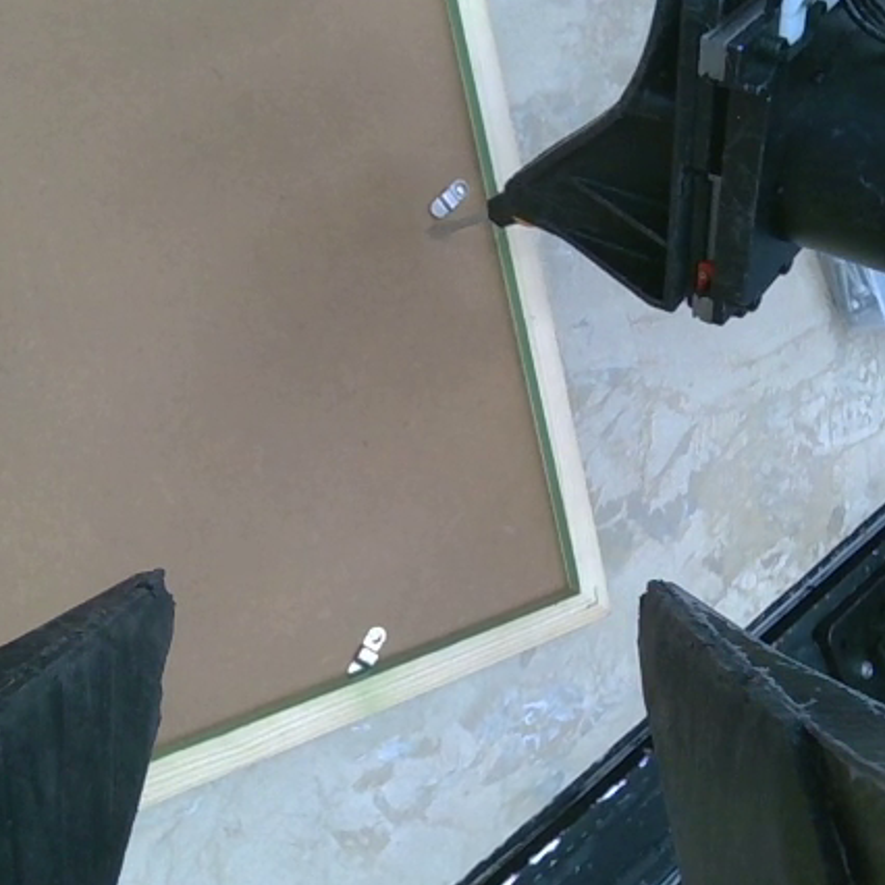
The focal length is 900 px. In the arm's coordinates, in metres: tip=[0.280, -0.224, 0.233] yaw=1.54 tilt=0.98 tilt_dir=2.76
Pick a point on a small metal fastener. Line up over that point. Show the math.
Small metal fastener: pixel (456, 192)
Going straight down, the gripper lands at: (174, 542)
Gap right in the image ≈ 0.115 m
Gap up in the image ≈ 0.151 m
Image right, in the arm's axes = (cos(yaw), sin(yaw)) = (cos(1.54), sin(1.54)) = (0.031, 1.000)
Image up, in the arm's axes = (-sin(yaw), cos(yaw)) = (-1.000, 0.031)
Move = gap right · image right + gap up · image up = 0.115 · (0.031, 1.000) + 0.151 · (-1.000, 0.031) = (-0.147, 0.120) m
Goal = tip + move = (0.280, -0.224) + (-0.147, 0.120) = (0.133, -0.104) m
Length of the move = √((-0.147)² + 0.120²) = 0.190 m
Already lined up (within 0.02 m)? 0.190 ≥ 0.02, so no
